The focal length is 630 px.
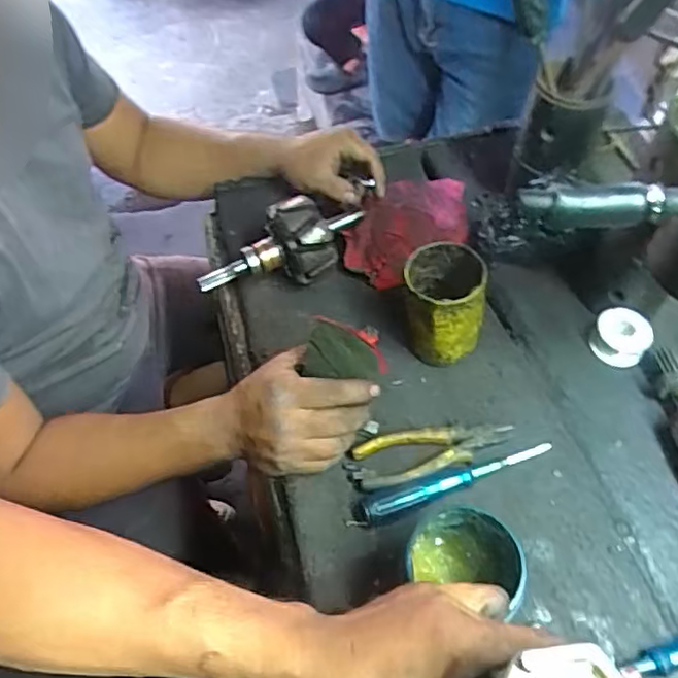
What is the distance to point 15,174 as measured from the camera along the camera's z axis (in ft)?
2.11

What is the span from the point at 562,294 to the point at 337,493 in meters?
0.34

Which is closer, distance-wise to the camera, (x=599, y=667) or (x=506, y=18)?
(x=599, y=667)

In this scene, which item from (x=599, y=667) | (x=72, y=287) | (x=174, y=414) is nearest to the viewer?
(x=599, y=667)

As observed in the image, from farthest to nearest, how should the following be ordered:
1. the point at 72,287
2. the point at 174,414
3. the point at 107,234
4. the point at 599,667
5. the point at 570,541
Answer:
the point at 107,234
the point at 72,287
the point at 174,414
the point at 570,541
the point at 599,667

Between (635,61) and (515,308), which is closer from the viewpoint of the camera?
(635,61)

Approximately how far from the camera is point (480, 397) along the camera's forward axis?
2.113 feet

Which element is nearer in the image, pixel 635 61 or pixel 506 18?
pixel 635 61

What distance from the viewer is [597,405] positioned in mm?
633

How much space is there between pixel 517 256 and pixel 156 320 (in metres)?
0.57

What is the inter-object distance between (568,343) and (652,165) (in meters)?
0.20

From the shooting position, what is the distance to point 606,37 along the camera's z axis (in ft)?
1.99

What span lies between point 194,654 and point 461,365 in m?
0.41

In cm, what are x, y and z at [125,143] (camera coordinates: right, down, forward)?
(-27.9, -25.5, 82.7)

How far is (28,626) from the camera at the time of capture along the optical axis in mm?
337

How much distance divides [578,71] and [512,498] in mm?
429

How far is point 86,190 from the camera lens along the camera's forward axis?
0.78 m

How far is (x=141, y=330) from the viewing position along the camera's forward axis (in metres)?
0.90

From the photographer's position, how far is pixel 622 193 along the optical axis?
45.6 centimetres

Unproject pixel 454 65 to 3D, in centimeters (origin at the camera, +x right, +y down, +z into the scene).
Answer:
(21.8, -51.4, 119.1)

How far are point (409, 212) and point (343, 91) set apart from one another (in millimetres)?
2193

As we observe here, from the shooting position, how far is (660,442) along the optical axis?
1.979 ft

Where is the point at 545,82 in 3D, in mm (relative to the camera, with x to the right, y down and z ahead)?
(217, -269, 667)
